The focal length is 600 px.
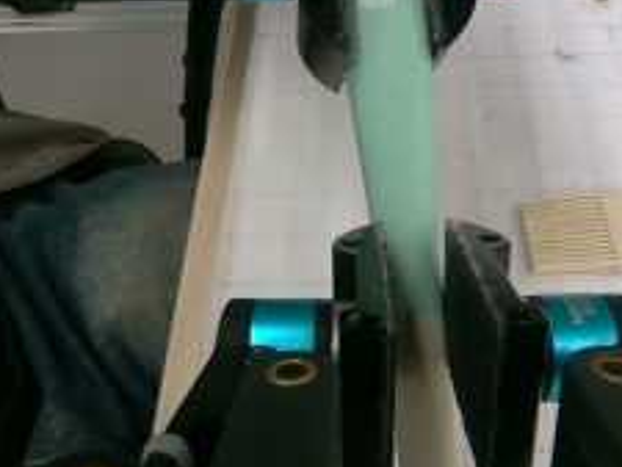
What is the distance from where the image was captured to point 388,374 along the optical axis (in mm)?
73

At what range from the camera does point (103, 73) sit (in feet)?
4.200

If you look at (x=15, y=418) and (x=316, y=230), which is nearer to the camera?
(x=316, y=230)

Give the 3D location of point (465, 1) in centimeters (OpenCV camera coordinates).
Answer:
(3.0, -4.5, 11.5)

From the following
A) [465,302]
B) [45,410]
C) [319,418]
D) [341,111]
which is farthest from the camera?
[45,410]

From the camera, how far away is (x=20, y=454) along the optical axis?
275mm

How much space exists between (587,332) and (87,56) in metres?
1.398

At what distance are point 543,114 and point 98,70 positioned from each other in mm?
1200

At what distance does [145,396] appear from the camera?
0.313 meters

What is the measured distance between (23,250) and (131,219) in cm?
6.0

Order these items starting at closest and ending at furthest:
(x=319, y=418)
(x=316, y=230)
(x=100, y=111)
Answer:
1. (x=319, y=418)
2. (x=316, y=230)
3. (x=100, y=111)

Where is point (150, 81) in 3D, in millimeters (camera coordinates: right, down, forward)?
(-321, -307, 1251)

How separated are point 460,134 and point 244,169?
9.1 centimetres

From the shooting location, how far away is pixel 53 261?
1.090 feet

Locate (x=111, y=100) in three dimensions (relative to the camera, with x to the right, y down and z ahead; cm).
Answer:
(-39.1, -26.2, 122.8)

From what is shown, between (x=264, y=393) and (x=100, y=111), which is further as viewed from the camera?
(x=100, y=111)

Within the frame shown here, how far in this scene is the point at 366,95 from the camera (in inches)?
4.05

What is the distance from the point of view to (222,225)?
0.773 ft

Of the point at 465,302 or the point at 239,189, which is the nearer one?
the point at 465,302

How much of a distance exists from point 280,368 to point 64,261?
0.291 m

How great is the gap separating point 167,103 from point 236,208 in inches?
40.48

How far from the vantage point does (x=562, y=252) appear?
20.4 centimetres

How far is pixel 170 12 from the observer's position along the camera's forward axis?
4.530 feet
